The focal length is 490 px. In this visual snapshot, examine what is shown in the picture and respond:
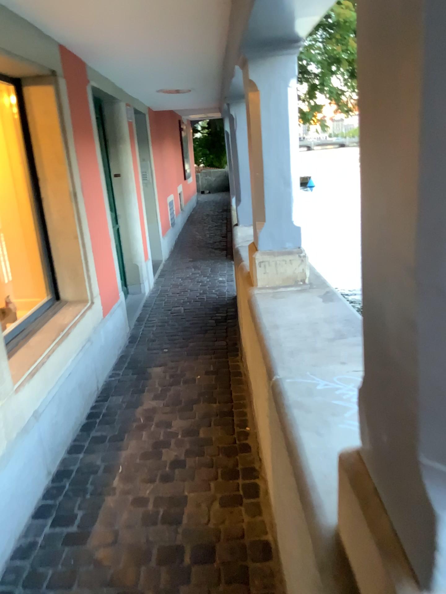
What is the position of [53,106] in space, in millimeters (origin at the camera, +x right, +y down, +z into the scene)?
(-982, -1071, 2865)

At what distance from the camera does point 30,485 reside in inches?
80.1

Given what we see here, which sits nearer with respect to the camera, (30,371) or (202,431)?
(30,371)

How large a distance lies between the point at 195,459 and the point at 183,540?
1.71 ft

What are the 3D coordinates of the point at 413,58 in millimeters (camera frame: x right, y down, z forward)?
(183, -222, 470)

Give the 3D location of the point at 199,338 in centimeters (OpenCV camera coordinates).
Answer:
(-17, 38, 387)

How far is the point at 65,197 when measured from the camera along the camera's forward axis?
3047 millimetres

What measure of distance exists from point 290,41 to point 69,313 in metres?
1.90

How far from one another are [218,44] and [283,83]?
1.10 metres

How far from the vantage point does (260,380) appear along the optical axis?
6.22ft

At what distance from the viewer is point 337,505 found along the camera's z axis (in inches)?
35.9

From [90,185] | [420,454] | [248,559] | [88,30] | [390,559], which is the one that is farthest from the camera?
[90,185]

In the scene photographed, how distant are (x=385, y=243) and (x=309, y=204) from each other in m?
1.93

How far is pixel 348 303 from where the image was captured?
2121 mm

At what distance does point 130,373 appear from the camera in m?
3.34

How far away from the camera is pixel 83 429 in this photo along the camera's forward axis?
8.77 feet

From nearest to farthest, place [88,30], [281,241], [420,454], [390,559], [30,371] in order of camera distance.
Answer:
[420,454] < [390,559] < [30,371] < [281,241] < [88,30]

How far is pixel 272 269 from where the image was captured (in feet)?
8.12

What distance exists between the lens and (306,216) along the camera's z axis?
2480mm

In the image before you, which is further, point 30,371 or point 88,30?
point 88,30

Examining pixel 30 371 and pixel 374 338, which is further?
pixel 30 371

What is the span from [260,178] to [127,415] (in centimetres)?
150

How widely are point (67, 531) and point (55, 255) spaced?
5.67ft
